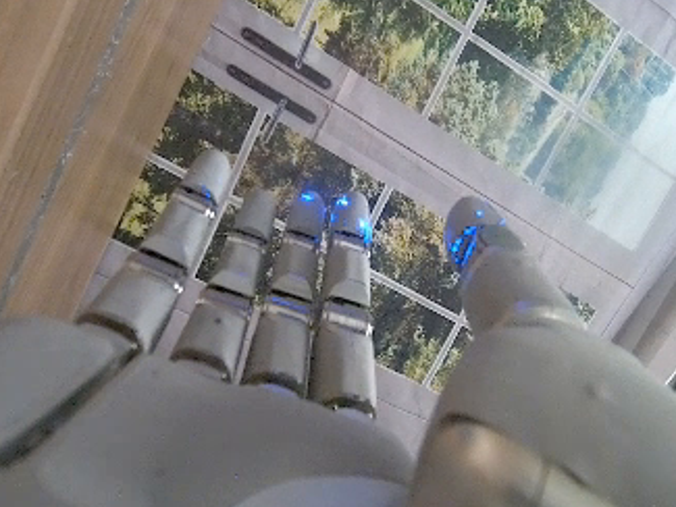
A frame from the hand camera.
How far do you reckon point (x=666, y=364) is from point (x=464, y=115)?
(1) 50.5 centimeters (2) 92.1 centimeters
(1)
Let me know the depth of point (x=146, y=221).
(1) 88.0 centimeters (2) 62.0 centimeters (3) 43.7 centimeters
(2)
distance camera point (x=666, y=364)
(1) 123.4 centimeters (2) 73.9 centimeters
(2)
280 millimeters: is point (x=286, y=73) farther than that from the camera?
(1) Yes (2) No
(1)
